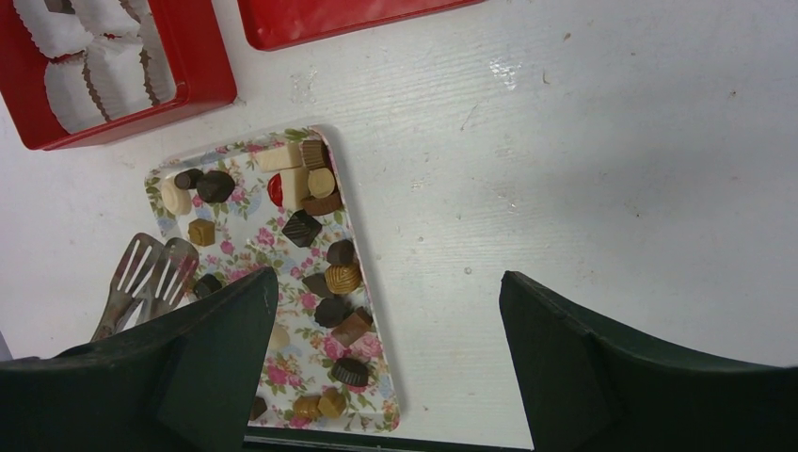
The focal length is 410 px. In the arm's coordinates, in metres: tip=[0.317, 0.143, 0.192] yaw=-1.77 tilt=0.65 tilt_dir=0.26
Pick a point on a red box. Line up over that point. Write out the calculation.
Red box: pixel (186, 24)
Where the gripper would land: (468, 183)
Error right in the image ≈ -0.214 m
Error up in the image ≈ 0.119 m
Image right, in the arm's axes = (cos(yaw), sin(yaw)) = (cos(-1.77), sin(-1.77)) = (-0.198, -0.980)
Image up, in the arm's axes = (-sin(yaw), cos(yaw)) = (0.980, -0.198)
Move = error right × image right + error up × image up = -0.214 × (-0.198, -0.980) + 0.119 × (0.980, -0.198) = (0.159, 0.186) m
Goal = tip + move = (0.317, 0.143) + (0.159, 0.186) = (0.476, 0.329) m
Length of the move = √(0.159² + 0.186²) = 0.245 m
Lined up already (within 0.02 m)? 0.245 ≥ 0.02, so no
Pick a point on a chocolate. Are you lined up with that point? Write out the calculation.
Chocolate: pixel (303, 228)
Where the gripper would land: (468, 183)
Error right in the image ≈ -0.138 m
Error up in the image ≈ -0.044 m
Image right, in the arm's axes = (cos(yaw), sin(yaw)) = (cos(-1.77), sin(-1.77)) = (-0.198, -0.980)
Image up, in the arm's axes = (-sin(yaw), cos(yaw)) = (0.980, -0.198)
Move = error right × image right + error up × image up = -0.138 × (-0.198, -0.980) + (-0.044) × (0.980, -0.198) = (-0.016, 0.144) m
Goal = tip + move = (0.317, 0.143) + (-0.016, 0.144) = (0.301, 0.287) m
Length of the move = √((-0.016)² + 0.144²) = 0.145 m
Lined up (within 0.02 m)? 0.145 ≥ 0.02, so no
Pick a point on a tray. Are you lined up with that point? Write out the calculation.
Tray: pixel (250, 247)
Where the gripper would land: (468, 183)
Error right in the image ≈ -0.206 m
Error up in the image ≈ -0.074 m
Image right, in the arm's axes = (cos(yaw), sin(yaw)) = (cos(-1.77), sin(-1.77)) = (-0.198, -0.980)
Image up, in the arm's axes = (-sin(yaw), cos(yaw)) = (0.980, -0.198)
Move = error right × image right + error up × image up = -0.206 × (-0.198, -0.980) + (-0.074) × (0.980, -0.198) = (-0.032, 0.217) m
Goal = tip + move = (0.317, 0.143) + (-0.032, 0.217) = (0.285, 0.360) m
Length of the move = √((-0.032)² + 0.217²) = 0.219 m
Lined up (within 0.02 m)? 0.219 ≥ 0.02, so no
